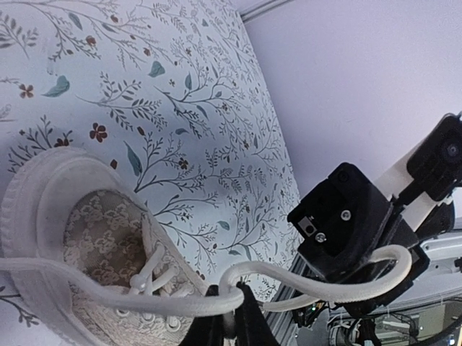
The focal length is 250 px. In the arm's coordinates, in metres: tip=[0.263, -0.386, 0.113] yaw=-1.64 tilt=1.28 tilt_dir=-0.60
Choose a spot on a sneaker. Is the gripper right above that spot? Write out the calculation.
Sneaker: at (71, 213)
Going straight down, the gripper lands at: (229, 293)
Error right in the picture: about -0.048 m
Error up in the picture: about 0.030 m
Picture right, in the arm's axes = (cos(yaw), sin(yaw)) = (cos(-1.64), sin(-1.64)) = (-0.069, -0.998)
Picture up, in the arm's axes = (-sin(yaw), cos(yaw)) = (0.998, -0.069)
Move = error right * picture right + error up * picture up = -0.048 * (-0.069, -0.998) + 0.030 * (0.998, -0.069) = (0.033, 0.046) m
Target = tip + move = (0.263, -0.386) + (0.033, 0.046) = (0.296, -0.340) m
Length of the move = sqrt(0.033^2 + 0.046^2) = 0.057 m
Lined up (within 0.02 m)? 0.057 >= 0.02, so no
